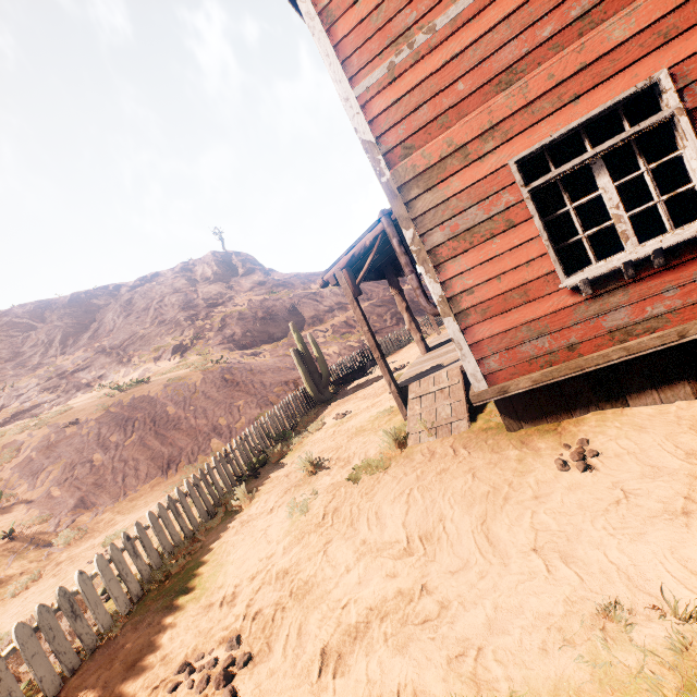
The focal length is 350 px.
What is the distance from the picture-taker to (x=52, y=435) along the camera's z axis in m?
14.9

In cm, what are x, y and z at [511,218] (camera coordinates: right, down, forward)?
(183, -146, 392)

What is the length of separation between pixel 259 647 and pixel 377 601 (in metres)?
1.23

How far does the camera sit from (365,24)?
13.3 feet

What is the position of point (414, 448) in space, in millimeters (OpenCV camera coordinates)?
(1035, 1566, 5477)

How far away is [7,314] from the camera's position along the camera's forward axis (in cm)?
3906

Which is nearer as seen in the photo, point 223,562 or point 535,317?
point 535,317

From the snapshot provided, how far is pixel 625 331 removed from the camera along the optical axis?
12.3 feet

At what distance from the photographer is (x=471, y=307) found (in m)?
4.29

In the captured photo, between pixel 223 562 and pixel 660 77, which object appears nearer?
pixel 660 77

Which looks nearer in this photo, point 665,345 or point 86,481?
point 665,345

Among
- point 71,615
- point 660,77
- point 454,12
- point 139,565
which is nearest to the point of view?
point 660,77

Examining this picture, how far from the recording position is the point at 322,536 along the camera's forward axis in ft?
14.4

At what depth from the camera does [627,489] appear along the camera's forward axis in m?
3.12

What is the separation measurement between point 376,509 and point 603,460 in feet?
8.36

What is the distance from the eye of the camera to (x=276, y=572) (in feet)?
13.8

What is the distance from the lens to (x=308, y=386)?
13.0 meters

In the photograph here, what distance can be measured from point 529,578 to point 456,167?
4.10 metres

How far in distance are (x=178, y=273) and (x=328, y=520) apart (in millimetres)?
48637

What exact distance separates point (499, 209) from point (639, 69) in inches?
63.7

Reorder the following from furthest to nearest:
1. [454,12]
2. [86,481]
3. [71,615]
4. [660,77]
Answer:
1. [86,481]
2. [71,615]
3. [454,12]
4. [660,77]

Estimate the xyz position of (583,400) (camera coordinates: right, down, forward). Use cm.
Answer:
(279, 62, 414)

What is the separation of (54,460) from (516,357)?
652 inches
